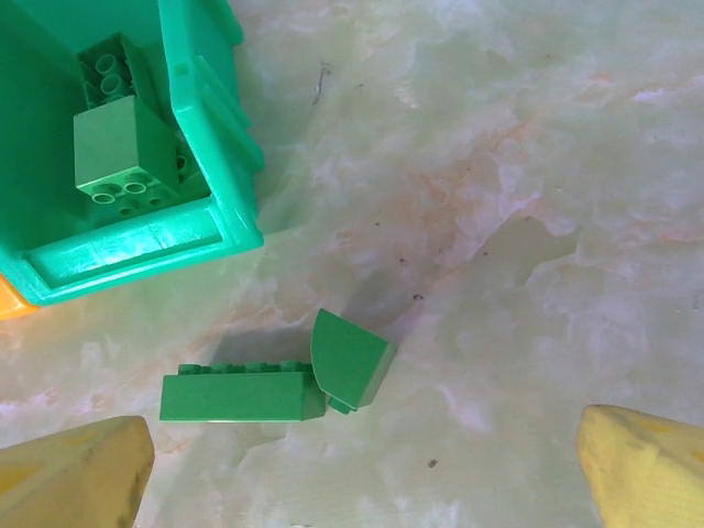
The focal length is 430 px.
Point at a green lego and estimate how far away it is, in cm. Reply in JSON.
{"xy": [350, 358], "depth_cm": 16.9}
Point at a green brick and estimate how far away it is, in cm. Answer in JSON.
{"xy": [123, 143], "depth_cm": 18.6}
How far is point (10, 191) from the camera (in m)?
0.200
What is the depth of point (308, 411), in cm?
17.5
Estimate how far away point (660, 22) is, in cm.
20.8
